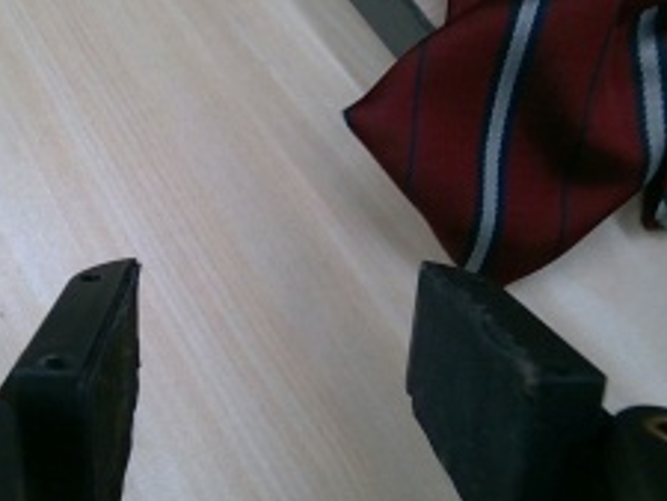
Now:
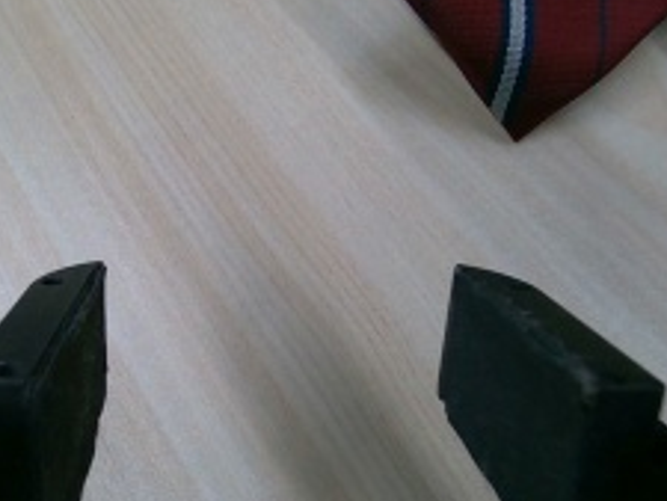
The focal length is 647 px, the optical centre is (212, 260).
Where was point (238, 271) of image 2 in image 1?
[231, 395]
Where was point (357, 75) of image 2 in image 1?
[346, 219]
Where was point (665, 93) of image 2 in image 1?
[615, 264]
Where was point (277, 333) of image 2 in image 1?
[263, 455]
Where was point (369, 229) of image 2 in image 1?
[348, 367]
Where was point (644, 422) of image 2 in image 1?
on the gripper
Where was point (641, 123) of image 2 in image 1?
[592, 289]
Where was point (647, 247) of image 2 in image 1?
hidden
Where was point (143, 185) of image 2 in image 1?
[148, 307]
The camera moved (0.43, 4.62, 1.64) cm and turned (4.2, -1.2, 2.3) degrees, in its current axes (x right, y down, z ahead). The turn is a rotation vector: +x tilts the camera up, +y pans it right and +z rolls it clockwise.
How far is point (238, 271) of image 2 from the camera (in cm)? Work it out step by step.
Match in image 1: (231, 395)
Lens distortion: small
Without the rotation = (231, 395) rotated by (-4.2, 1.2, -2.3) degrees = (252, 444)
Disparity in y = 444 - 271 = 173 px
Pixels from centre = 444 - 260 = 184 px
Depth = (focal length * move down - pixels from centre * move ahead) / disparity = (647 * 4.62 - 184 * 1.64) / 173 = (2989.14 - 301.76) / 173 = 2687.38 / 173 = 15.5 cm
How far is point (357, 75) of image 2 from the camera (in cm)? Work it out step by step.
Match in image 1: (346, 219)
Lens distortion: small
Without the rotation = (346, 219) rotated by (-4.2, 1.2, -2.3) degrees = (359, 261)
Disparity in y = 261 - 75 = 186 px
Pixels from centre = 261 - 260 = 1 px
Depth = (focal length * move down - pixels from centre * move ahead) / disparity = (647 * 4.62 - 1 * 1.64) / 186 = (2989.14 - 1.64) / 186 = 2987.5 / 186 = 16.1 cm
